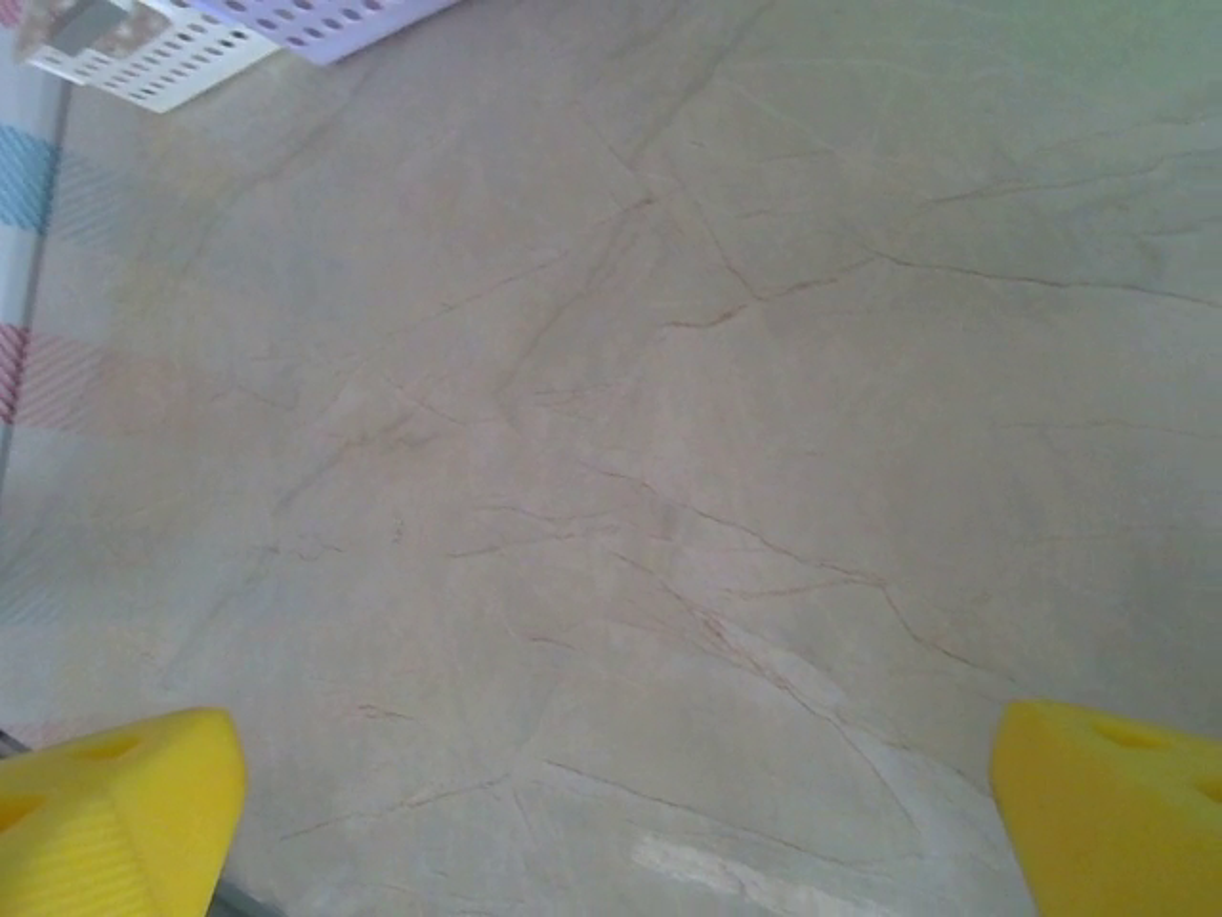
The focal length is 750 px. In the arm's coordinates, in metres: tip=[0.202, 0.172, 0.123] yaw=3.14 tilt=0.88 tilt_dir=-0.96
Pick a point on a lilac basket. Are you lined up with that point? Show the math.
Lilac basket: at (319, 29)
Spot straight below the gripper: (882, 685)
Gap right in the picture ≈ -0.220 m
Gap up in the picture ≈ 0.289 m
Picture right, in the arm's axes = (cos(yaw), sin(yaw)) = (cos(3.14), sin(3.14)) = (-1.000, 0.002)
Picture up, in the arm's axes = (-sin(yaw), cos(yaw)) = (-0.002, -1.000)
Move = gap right * picture right + gap up * picture up = -0.220 * (-1.000, 0.002) + 0.289 * (-0.002, -1.000) = (0.219, -0.289) m
Target = tip + move = (0.202, 0.172) + (0.219, -0.289) = (0.421, -0.117) m
Length of the move = sqrt(0.219^2 + (-0.289)^2) = 0.363 m
Lined up (within 0.02 m)? 0.363 >= 0.02, so no
